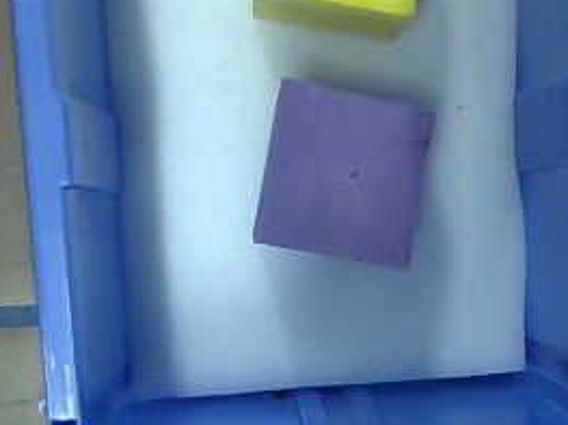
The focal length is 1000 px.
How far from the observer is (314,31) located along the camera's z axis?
1.421 ft

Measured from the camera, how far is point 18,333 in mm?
461

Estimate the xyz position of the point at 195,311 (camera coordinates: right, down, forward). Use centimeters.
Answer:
(-3.8, 4.3, 42.8)

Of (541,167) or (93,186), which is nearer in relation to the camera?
(93,186)

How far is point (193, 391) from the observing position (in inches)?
16.81

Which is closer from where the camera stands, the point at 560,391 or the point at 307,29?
the point at 560,391

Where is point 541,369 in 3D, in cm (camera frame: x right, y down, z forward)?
(10.8, 6.6, 41.8)

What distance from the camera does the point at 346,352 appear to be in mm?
430

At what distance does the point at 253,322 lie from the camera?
42.9 cm

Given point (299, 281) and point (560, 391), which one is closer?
point (560, 391)

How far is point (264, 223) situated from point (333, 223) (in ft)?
0.084

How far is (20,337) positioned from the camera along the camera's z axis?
0.461 meters

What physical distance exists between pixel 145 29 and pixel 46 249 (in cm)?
14.0

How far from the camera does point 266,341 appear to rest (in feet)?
1.407

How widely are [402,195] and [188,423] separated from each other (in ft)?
0.424

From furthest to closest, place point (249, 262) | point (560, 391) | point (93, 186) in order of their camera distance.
point (249, 262), point (560, 391), point (93, 186)

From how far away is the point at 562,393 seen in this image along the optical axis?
38.8 centimetres

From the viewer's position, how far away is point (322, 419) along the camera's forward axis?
1.269 ft

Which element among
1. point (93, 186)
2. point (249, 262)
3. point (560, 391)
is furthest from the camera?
point (249, 262)

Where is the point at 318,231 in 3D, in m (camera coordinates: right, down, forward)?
(0.013, 0.007, 0.371)

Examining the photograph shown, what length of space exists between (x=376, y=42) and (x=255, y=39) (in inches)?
2.02

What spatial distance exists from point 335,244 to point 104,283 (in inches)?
3.61

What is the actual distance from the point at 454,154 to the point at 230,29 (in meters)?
0.109
